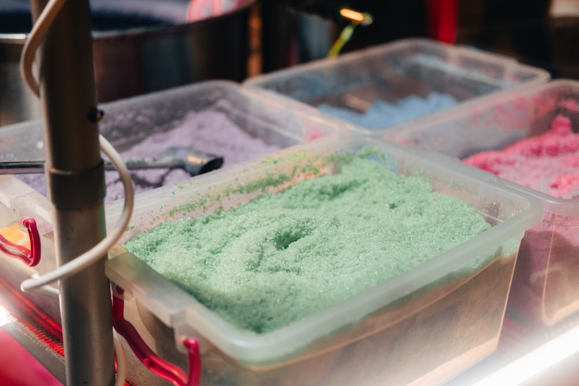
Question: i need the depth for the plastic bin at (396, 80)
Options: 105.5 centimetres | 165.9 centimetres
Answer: 105.5 centimetres

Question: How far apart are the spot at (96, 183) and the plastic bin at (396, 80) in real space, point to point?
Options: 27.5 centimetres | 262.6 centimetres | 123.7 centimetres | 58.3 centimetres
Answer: 58.3 centimetres

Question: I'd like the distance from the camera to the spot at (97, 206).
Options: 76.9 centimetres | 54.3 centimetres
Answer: 54.3 centimetres

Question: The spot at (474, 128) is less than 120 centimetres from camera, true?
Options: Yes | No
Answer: Yes

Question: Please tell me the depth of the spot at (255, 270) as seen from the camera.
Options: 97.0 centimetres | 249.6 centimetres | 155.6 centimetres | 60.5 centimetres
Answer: 60.5 centimetres

